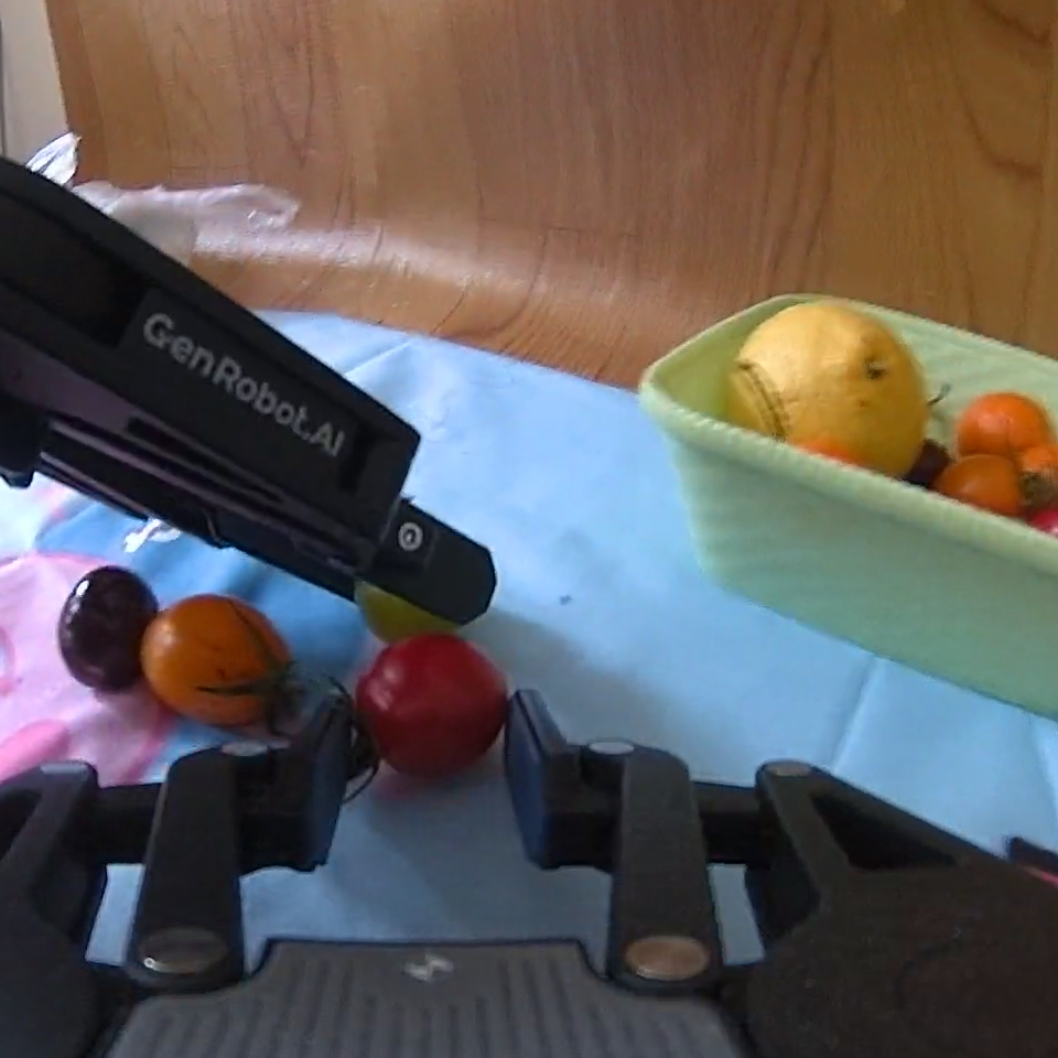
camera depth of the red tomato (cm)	13.7
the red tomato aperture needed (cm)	2.6
